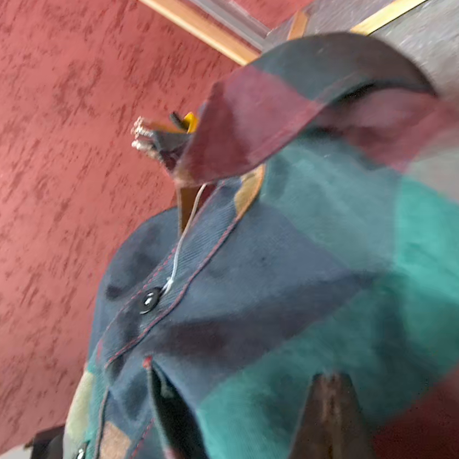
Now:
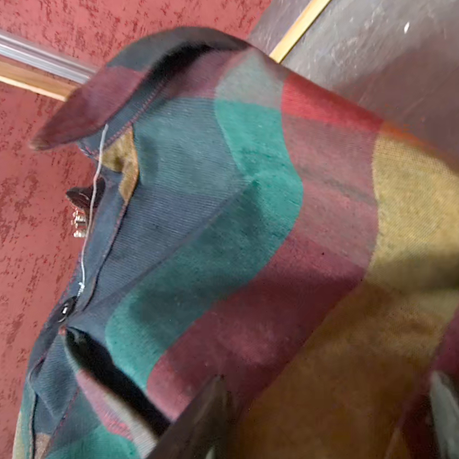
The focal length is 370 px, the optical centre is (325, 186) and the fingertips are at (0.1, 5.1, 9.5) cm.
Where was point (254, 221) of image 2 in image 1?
[392, 338]
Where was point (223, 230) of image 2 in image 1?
[350, 334]
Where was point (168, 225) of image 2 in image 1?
[276, 263]
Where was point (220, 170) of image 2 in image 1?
[364, 238]
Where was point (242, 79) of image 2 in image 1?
out of view
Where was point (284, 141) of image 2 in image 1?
out of view
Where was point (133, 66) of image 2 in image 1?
[297, 88]
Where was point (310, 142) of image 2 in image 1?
out of view
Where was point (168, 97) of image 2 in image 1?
[323, 128]
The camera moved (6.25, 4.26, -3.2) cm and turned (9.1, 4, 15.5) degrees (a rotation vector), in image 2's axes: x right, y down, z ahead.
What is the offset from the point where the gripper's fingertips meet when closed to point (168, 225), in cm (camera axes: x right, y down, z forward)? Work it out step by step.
In image 1: (276, 263)
Lens distortion: small
Corrected for the turn = (276, 263) rotated by (-9.1, -4, -15.5) degrees = (279, 342)
Parallax in y = 342 − 225 = 117 px
Pixels from centre = 342 − 186 = 156 px
Depth = (focal length × move down − pixels from centre × move ahead) ÷ parallax = (370 × 4.26 − 156 × (-3.2)) ÷ 117 = (1576.2 − (-499.2)) ÷ 117 = 2075.4 ÷ 117 = 17.7 cm
Right of the camera ≈ -7.6 cm
Down from the camera ≈ 1.7 cm
Offset = (right, down, depth) − fingertips = (-7.6, 1.7, 17.7) − (0.1, 5.1, 9.5) = (-7.7, -3.4, 8.2) cm
Between the fingers? no
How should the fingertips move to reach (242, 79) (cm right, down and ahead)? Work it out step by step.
In image 1: out of view, so can't triangulate
Estimated depth ≈ 13.7 cm
Right of the camera ≈ -3.1 cm
Down from the camera ≈ -3.7 cm
Offset = (right, down, depth) − fingertips = (-3.1, -3.7, 13.7) − (0.1, 5.1, 9.5) = (-3.2, -8.8, 4.2) cm
Between the fingers? no
